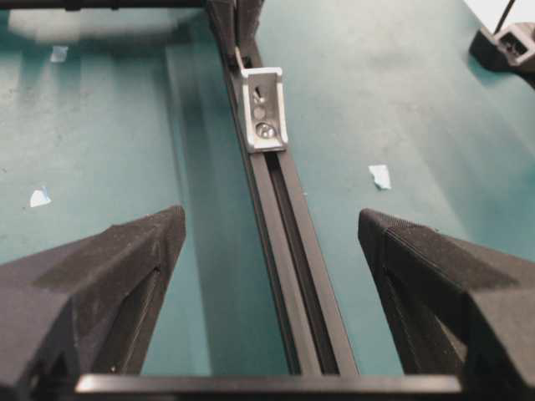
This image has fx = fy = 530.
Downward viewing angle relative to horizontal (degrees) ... 48
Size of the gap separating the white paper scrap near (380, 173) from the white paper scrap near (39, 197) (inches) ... 7
